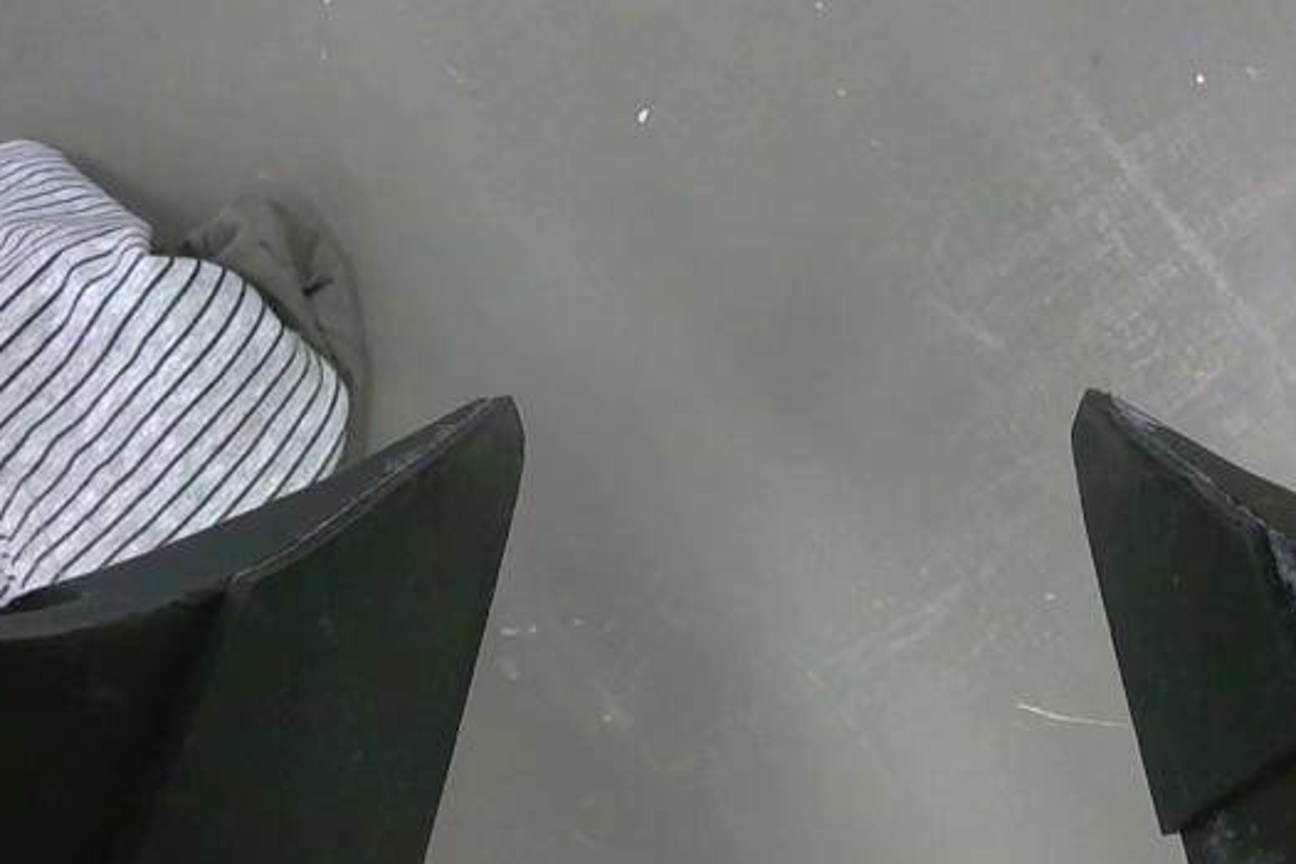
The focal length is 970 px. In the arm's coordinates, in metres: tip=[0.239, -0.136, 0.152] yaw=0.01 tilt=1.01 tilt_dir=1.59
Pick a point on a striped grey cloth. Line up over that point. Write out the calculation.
Striped grey cloth: at (156, 406)
Going straight down, the gripper lands at: (805, 427)
Gap right in the image: about -0.161 m
Gap up in the image: about 0.005 m
Image right, in the arm's axes = (cos(yaw), sin(yaw)) = (cos(0.01), sin(0.01)) = (1.000, 0.010)
Image up, in the arm's axes = (-sin(yaw), cos(yaw)) = (-0.010, 1.000)
Move = gap right * image right + gap up * image up = -0.161 * (1.000, 0.010) + 0.005 * (-0.010, 1.000) = (-0.161, 0.003) m
New position = tip + move = (0.239, -0.136) + (-0.161, 0.003) = (0.078, -0.133) m
Distance to move = sqrt((-0.161)^2 + 0.003^2) = 0.161 m
Lined up before moving (within 0.02 m)? 0.161 >= 0.02, so no
